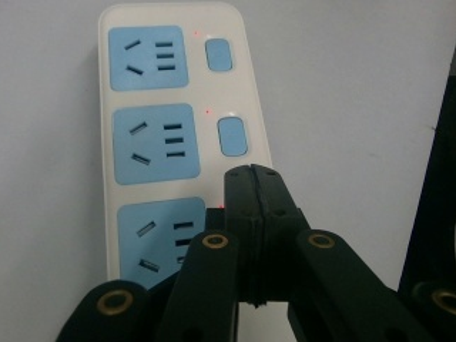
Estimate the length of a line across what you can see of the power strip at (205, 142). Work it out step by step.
Real size ≈ 7.1 cm
Endpoints: (102, 147), (266, 140)
Size in pixels = √((266 − 102)² + (147 − 140)²) = 164 px
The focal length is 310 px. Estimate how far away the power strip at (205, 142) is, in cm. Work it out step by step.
Depth = focal length × real size ÷ size in pixels = 310 × 7.1 ÷ 164 = 13.4 cm
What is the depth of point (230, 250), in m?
0.066
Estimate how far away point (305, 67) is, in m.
0.186
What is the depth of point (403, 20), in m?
0.204
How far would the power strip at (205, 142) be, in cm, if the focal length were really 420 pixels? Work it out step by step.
Depth = focal length × real size ÷ size in pixels = 420 × 7.1 ÷ 164 = 18.2 cm
